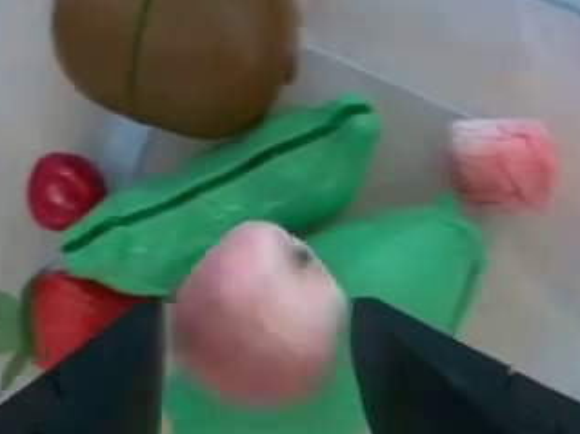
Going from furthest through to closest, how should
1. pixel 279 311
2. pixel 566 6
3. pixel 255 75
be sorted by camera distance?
pixel 566 6, pixel 255 75, pixel 279 311

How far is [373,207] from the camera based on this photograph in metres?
0.18

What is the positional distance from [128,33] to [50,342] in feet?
0.31

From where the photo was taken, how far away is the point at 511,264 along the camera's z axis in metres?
0.17

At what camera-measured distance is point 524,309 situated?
17.3 centimetres

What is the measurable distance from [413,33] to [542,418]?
0.435 ft

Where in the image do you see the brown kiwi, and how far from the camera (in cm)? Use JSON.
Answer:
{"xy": [171, 29], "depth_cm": 14.3}

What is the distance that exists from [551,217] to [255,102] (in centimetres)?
8.7

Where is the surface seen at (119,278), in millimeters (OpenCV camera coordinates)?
(-47, 17, 158)

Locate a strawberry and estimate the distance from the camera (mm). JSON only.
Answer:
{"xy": [66, 318], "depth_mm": 168}

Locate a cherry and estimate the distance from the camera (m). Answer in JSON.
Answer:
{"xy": [66, 186], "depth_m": 0.173}

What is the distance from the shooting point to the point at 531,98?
6.73 inches

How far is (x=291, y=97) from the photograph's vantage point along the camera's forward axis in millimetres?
182

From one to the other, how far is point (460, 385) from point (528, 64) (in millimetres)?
123

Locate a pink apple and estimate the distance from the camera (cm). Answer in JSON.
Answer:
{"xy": [262, 333], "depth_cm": 10.4}

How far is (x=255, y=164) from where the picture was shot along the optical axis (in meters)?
0.15

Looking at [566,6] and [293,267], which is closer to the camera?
[293,267]

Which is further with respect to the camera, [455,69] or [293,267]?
[455,69]

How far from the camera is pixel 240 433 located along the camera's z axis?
163mm

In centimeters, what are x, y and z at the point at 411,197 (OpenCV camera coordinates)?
(3.5, -0.6, 17.7)

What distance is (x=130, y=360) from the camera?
7.5cm
